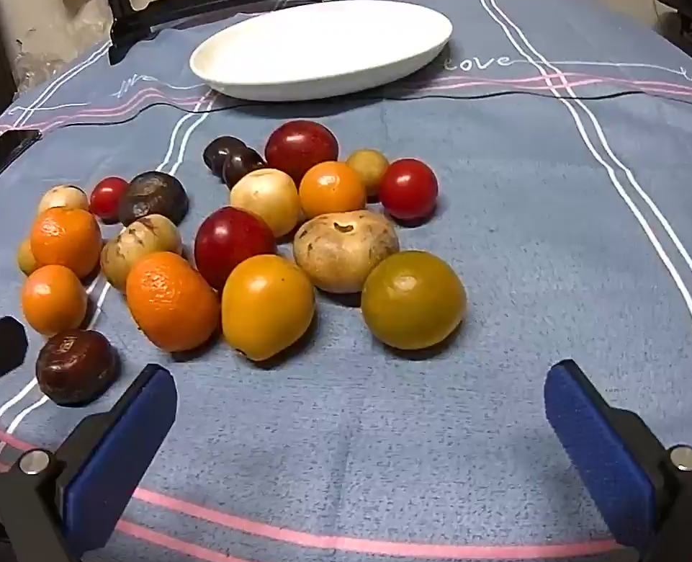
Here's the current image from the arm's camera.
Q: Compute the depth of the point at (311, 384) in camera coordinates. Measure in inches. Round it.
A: 7 inches
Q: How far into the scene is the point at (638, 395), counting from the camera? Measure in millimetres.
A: 140 millimetres
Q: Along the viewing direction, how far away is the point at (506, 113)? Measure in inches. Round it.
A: 11 inches
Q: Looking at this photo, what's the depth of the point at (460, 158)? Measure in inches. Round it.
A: 10 inches
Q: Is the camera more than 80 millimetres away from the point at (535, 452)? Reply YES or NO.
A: YES
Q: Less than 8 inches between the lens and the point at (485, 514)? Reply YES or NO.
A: YES
